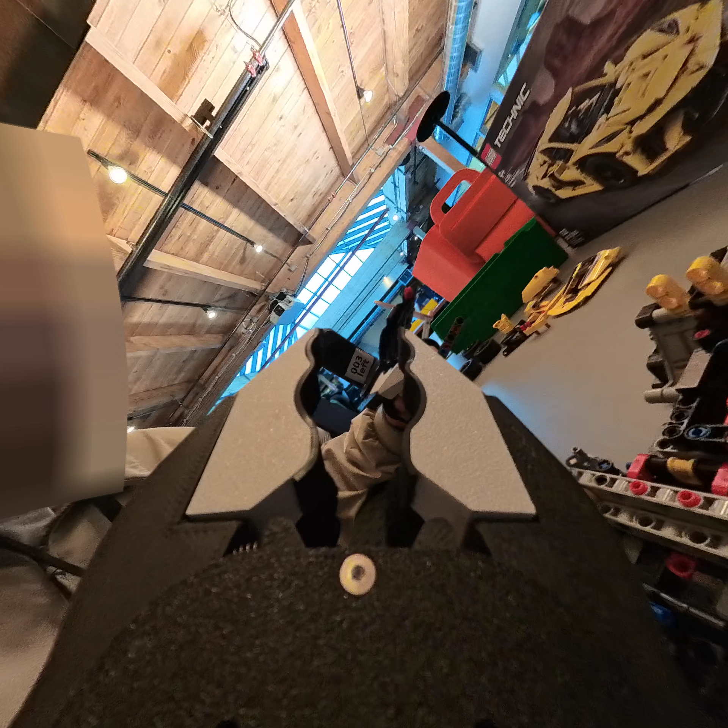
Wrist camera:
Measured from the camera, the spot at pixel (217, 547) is 5.7 centimeters away.
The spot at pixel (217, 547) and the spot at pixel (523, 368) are 39.7 centimeters apart.
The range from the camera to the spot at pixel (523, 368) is 38.1 centimeters.
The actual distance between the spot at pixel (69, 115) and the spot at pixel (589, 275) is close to 316.0 centimeters.
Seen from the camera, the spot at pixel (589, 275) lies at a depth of 37.9 centimeters.
